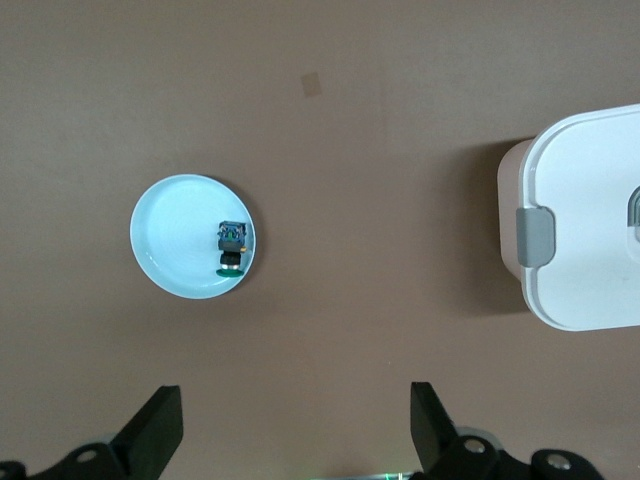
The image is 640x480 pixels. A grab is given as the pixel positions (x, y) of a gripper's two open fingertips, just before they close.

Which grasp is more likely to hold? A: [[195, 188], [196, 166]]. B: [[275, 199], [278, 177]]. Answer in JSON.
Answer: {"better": "A", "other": "misses"}

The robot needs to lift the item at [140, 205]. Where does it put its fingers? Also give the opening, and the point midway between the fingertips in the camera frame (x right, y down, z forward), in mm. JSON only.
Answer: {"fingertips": [[212, 241], [258, 272]], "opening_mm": 82, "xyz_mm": [-130, 19, 576]}

